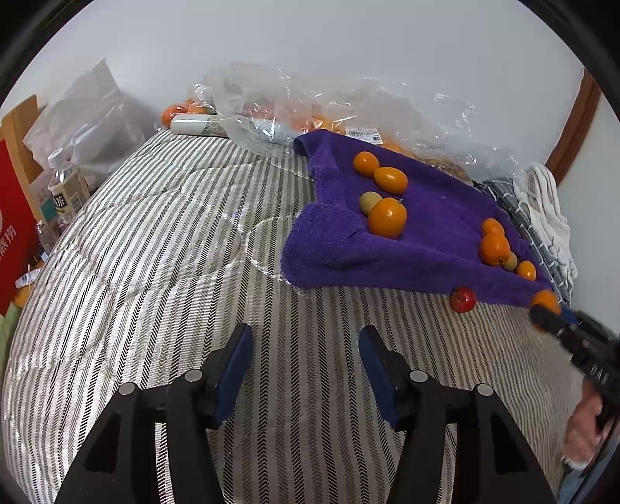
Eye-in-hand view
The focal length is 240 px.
Operator: What depth would a depth sensor at the camera report for pixel (392, 120)? Tell me briefly.
Robot: Looks like 13.2 in.
Operator: Give me the range from the camera to pixel (394, 370). Answer in a sentence.
Robot: Pixel (394, 370) sits about 3.1 in away.
Operator: distance from camera to pixel (389, 217)? Answer in a sentence.
Robot: It's 7.0 in away.
Operator: Length of the straight line joining pixel (214, 403) and pixel (269, 354)? Answer in a sentence.
Robot: They're about 2.3 in apart.
